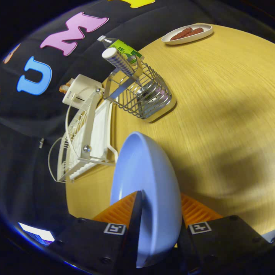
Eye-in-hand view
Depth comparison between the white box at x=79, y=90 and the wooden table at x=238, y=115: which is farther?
white box
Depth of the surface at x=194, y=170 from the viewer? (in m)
0.141
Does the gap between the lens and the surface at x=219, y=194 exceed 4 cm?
Yes
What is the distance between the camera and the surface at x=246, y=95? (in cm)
11.0
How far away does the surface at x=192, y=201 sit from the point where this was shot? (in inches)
3.9
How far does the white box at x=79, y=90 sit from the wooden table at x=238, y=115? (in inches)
20.6
